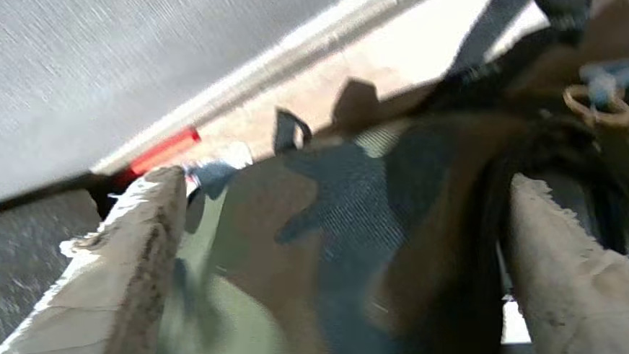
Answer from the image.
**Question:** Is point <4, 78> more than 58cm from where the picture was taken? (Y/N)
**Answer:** N

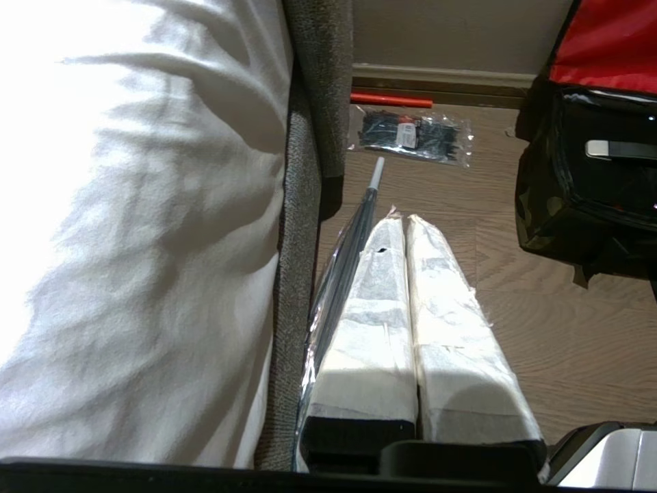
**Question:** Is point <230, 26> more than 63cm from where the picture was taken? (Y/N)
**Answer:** N

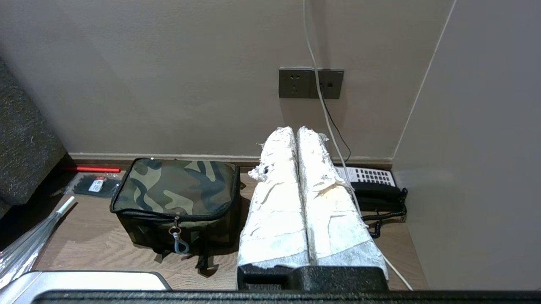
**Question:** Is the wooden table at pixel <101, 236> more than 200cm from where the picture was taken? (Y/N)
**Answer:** N

